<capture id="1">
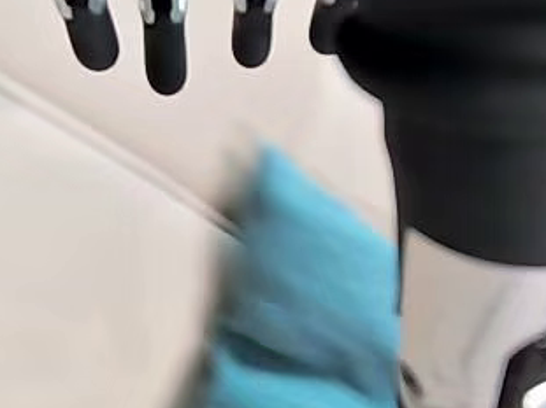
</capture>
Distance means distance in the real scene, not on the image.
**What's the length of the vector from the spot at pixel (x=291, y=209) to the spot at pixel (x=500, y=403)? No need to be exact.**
10 inches

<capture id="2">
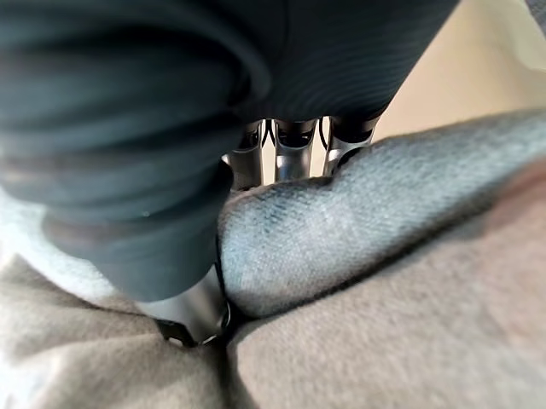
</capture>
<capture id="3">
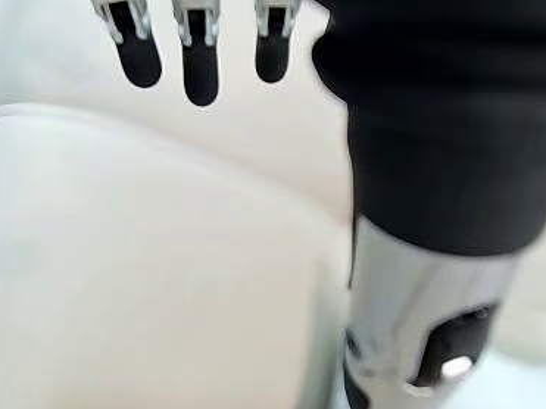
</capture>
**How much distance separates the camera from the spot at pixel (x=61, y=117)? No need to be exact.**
10 inches

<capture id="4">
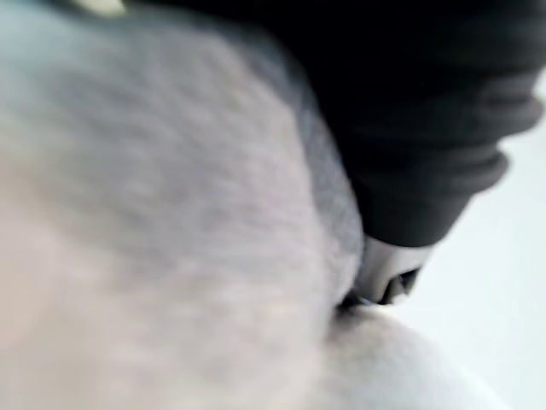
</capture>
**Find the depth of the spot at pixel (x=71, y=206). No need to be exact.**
3 inches

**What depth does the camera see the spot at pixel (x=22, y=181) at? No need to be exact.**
3 inches

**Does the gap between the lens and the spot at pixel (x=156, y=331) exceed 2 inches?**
yes

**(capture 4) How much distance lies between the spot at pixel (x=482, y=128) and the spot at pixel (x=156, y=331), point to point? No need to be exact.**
4 inches

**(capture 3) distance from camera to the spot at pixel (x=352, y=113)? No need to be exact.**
3 inches

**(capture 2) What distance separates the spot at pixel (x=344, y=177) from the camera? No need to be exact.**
3 inches

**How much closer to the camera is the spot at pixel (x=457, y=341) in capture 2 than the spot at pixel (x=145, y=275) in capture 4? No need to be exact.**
1 inch

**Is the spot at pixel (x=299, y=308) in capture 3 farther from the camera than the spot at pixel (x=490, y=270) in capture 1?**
yes

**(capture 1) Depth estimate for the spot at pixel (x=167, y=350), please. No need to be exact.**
13 inches

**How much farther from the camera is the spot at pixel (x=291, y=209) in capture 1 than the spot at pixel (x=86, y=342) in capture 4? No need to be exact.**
11 inches

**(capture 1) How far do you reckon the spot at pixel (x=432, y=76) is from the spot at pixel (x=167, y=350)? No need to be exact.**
11 inches

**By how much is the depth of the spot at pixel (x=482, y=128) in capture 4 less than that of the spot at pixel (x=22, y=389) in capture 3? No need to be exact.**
7 inches

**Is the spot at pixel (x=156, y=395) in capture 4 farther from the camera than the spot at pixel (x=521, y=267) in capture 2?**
yes

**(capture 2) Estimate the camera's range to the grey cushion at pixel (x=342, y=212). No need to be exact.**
3 inches

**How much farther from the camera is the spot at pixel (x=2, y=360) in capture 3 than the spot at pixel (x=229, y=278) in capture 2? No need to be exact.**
6 inches

